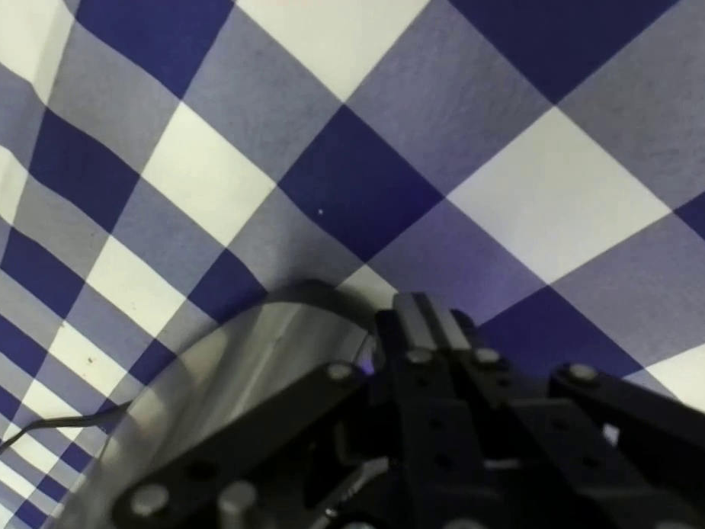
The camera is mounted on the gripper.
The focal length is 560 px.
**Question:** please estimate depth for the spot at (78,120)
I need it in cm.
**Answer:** 22.3 centimetres

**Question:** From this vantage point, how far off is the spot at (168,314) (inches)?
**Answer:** 10.7 inches

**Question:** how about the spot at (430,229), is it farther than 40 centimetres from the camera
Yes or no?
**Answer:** no

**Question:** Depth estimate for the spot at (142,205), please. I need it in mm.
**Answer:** 237 millimetres

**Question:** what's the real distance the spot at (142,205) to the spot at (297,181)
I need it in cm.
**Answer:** 7.7 centimetres

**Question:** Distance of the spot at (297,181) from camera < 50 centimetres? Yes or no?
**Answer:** yes

